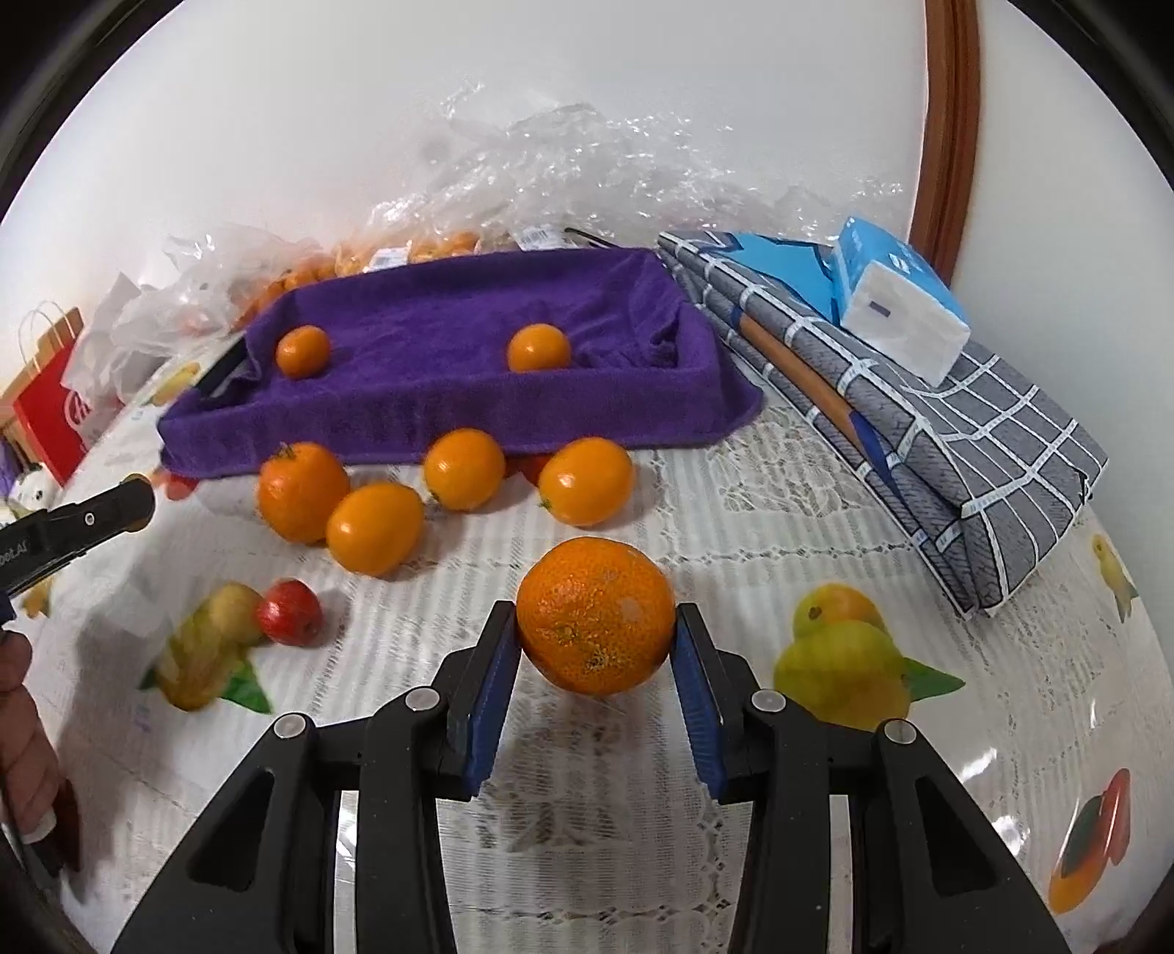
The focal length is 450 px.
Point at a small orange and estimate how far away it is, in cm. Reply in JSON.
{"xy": [596, 610], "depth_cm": 9.9}
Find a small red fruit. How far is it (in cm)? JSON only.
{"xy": [287, 610], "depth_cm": 12.6}
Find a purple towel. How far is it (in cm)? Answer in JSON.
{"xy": [417, 336], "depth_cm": 28.3}
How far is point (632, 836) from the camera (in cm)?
9.5
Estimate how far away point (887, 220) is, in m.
0.403
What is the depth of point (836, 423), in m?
0.194
